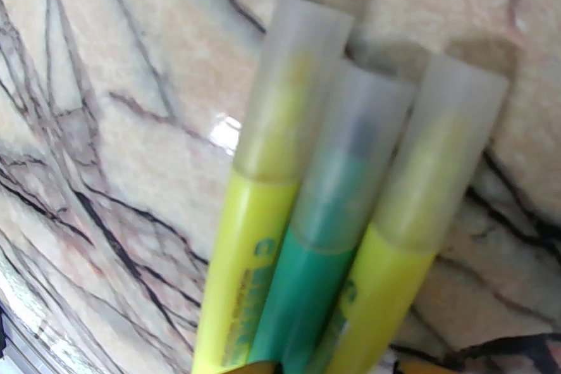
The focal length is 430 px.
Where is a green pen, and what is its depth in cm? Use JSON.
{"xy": [368, 106], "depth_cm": 7.7}
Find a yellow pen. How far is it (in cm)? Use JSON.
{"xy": [306, 38], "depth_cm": 7.8}
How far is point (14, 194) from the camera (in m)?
0.131
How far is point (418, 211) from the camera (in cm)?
7.6
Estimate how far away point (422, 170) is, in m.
0.075
